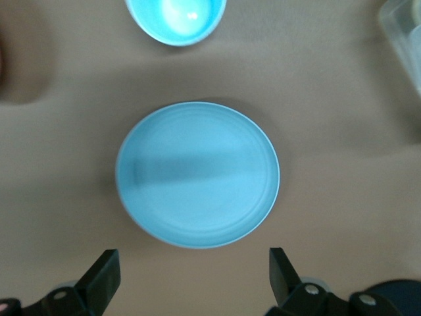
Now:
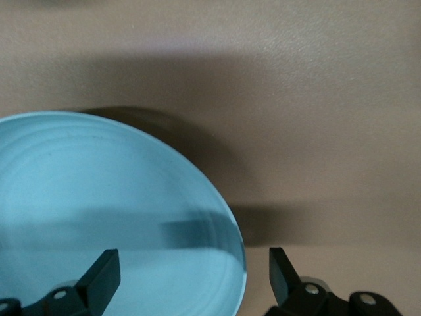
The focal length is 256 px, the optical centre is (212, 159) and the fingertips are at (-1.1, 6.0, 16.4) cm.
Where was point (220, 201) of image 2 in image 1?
[266, 139]
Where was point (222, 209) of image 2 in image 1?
[264, 143]
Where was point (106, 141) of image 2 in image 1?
[202, 115]
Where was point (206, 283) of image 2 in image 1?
[257, 189]
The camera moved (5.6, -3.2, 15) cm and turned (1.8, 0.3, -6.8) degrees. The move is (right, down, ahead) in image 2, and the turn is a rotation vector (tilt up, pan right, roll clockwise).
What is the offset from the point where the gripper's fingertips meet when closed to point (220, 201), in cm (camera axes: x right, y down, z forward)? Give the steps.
Match in image 1: (266, 139)
Lens distortion: small
Corrected for the turn = (266, 139) rotated by (-1.8, -0.3, 6.8) degrees = (266, 154)
Shift in y = 154 - 201 = -47 px
Pixels from centre = 154 - 159 = -5 px
Depth = (focal length × move down - pixels from centre × move ahead) / shift = (256 × (-3.2) - (-5) × 15) / (-47) = (-819.2 - (-75)) / (-47) = -744.2 / (-47) = 15.8 cm
Right of the camera = (x - centre x) × depth / focal length = (220 - 212) × 15.8 / 256 = 0.5 cm
Down from the camera = (y - centre y) × depth / focal length = (201 - 159) × 15.8 / 256 = 2.6 cm
From the fingertips = (right, down, depth) - fingertips = (0.5, 2.6, 15.8) - (-1.1, 6.0, 16.4) = (1.6, -3.4, -0.6) cm
Between the fingers? no
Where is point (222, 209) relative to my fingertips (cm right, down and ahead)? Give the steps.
Match in image 1: (264, 143)
Lens distortion: small
Corrected for the turn = (264, 143) rotated by (-1.8, -0.3, 6.8) degrees = (264, 157)
Shift in y = 157 - 209 = -52 px
Pixels from centre = 157 - 159 = -2 px
Depth = (focal length × move down - pixels from centre × move ahead) / shift = (256 × (-3.2) - (-2) × 15) / (-52) = (-819.2 - (-30)) / (-52) = -789.2 / (-52) = 15.2 cm
Right of the camera = (x - centre x) × depth / focal length = (222 - 212) × 15.2 / 256 = 0.6 cm
Down from the camera = (y - centre y) × depth / focal length = (209 - 159) × 15.2 / 256 = 3.0 cm
From the fingertips = (right, down, depth) - fingertips = (0.6, 3.0, 15.2) - (-1.1, 6.0, 16.4) = (1.7, -3.0, -1.2) cm
Between the fingers? no
